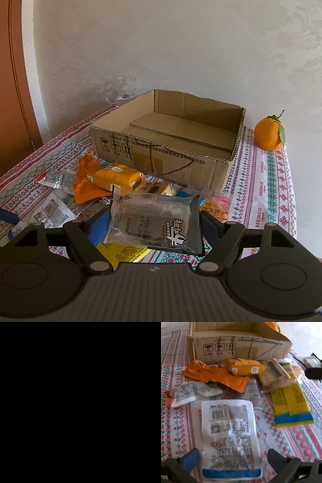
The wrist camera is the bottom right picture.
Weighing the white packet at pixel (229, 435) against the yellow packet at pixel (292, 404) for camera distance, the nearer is the white packet.
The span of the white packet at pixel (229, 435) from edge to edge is 7 centimetres.
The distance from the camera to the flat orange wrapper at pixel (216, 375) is 21 centimetres.
